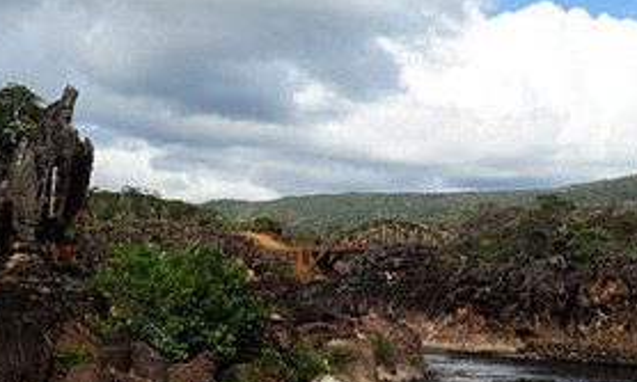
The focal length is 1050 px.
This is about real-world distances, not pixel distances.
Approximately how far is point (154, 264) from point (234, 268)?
3516mm

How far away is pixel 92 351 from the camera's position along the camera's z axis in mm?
37390

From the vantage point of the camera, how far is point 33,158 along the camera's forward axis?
4982 cm

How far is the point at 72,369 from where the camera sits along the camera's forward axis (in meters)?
35.8

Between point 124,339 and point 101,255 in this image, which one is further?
point 101,255

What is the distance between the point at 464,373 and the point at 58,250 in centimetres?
3306

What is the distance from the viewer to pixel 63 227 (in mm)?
51155

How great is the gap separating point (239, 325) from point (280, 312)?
24.0 meters

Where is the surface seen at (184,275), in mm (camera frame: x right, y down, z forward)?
(-5188, 3303, 40842)

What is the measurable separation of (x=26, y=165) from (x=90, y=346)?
563 inches

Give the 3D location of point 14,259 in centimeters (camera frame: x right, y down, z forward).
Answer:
(-1358, 310, 4751)

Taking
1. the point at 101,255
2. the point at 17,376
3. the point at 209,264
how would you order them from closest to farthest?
1. the point at 17,376
2. the point at 209,264
3. the point at 101,255

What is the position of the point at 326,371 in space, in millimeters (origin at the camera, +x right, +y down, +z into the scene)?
(407, 9107, 52420)

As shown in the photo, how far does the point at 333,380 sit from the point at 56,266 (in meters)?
14.5

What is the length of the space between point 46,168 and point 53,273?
5.37 meters

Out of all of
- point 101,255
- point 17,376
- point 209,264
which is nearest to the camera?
point 17,376

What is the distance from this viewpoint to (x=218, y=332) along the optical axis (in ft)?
131

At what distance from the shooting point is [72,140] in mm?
51440

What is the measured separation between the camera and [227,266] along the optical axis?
43.1m

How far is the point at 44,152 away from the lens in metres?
50.2

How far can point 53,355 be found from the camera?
121ft

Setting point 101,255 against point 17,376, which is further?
point 101,255
